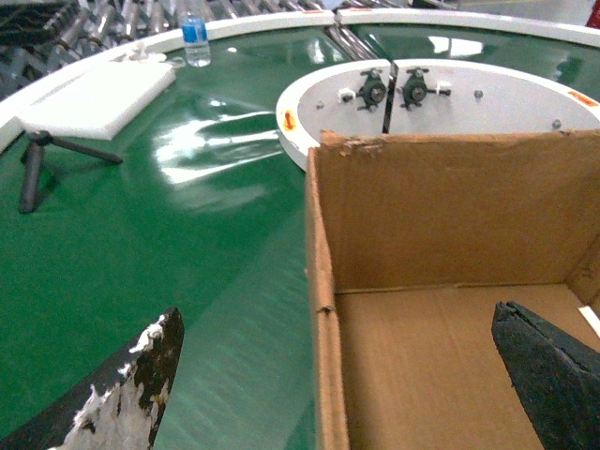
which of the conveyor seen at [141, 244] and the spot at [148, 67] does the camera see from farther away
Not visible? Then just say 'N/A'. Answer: the spot at [148, 67]
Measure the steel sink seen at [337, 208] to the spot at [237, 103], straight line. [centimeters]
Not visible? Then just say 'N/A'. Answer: N/A
